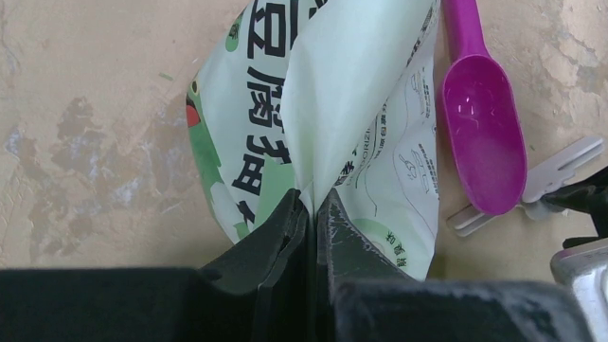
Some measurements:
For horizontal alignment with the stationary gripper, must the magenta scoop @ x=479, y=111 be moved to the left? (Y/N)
Y.

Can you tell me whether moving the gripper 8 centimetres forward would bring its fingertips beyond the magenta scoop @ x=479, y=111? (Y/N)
N.

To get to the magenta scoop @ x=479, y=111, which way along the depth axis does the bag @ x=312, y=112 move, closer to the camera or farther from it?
Farther.

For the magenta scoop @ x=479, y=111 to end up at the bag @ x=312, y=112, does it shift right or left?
Left.

